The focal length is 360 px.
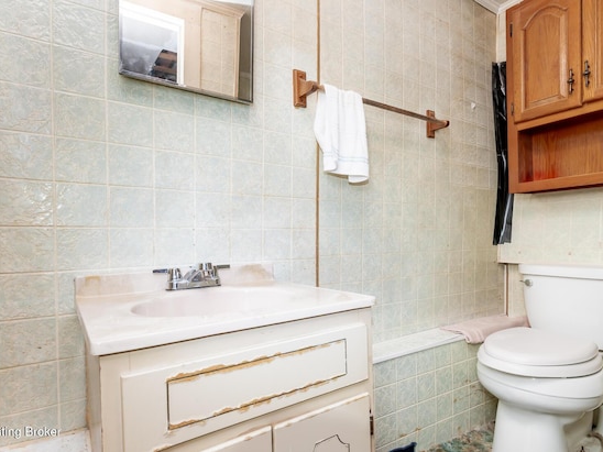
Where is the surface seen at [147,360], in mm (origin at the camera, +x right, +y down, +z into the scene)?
(-255, 223, 588)

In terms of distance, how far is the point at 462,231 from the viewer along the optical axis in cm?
190

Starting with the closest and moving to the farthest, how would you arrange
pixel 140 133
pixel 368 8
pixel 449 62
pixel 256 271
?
pixel 140 133, pixel 256 271, pixel 368 8, pixel 449 62

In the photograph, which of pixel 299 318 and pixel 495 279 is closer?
pixel 299 318

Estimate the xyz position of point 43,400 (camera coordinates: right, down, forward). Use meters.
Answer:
(-0.65, 0.44, 0.88)

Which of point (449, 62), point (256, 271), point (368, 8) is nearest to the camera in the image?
point (256, 271)

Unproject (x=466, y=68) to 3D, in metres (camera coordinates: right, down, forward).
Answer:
(0.88, -0.85, 1.94)

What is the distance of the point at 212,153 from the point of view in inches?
45.2

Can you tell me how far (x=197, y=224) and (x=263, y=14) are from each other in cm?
78

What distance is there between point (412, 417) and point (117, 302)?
122cm

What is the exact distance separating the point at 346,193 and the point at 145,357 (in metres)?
1.06

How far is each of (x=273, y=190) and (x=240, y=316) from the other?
0.65 meters

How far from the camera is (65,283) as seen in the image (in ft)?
3.01

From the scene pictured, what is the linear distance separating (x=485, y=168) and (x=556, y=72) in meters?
0.55

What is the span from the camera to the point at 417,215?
171 centimetres

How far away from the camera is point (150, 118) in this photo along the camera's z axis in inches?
40.9

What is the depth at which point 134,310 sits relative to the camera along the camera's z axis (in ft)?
2.77

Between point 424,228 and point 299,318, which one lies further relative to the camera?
point 424,228

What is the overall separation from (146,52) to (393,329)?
142 centimetres

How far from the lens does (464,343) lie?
165 cm

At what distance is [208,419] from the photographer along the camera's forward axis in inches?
25.1

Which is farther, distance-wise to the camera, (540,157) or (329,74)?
(540,157)

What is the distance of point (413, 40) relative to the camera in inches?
67.7
